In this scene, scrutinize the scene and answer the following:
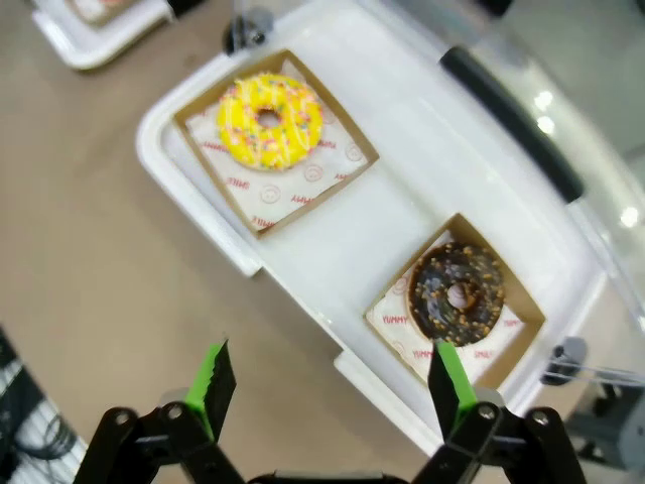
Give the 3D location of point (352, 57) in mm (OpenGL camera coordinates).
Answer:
(31, 201, -345)

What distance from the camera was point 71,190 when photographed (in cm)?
30.7

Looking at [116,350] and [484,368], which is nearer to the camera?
[116,350]

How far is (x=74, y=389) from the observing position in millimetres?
285

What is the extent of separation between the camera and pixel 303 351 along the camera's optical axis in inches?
12.34

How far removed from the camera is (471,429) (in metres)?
0.08

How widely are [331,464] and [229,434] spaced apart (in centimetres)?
9.9

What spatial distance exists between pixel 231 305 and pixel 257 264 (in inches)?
1.98

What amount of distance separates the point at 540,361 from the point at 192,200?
360 mm

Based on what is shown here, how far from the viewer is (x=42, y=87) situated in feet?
1.03

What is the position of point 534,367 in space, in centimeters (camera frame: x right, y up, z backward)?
(21.0, -11.6, -30.6)

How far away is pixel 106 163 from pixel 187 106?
10.5cm

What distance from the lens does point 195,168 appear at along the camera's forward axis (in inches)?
12.18

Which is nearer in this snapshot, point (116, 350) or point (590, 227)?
point (116, 350)

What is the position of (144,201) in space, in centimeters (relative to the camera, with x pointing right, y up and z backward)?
(-16.8, 4.6, -31.4)

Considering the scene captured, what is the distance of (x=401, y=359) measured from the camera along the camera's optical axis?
11.93 inches

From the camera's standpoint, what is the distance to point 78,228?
304mm

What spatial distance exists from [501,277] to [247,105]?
272mm

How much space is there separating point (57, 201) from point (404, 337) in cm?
36.9

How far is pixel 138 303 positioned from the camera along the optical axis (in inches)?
11.94
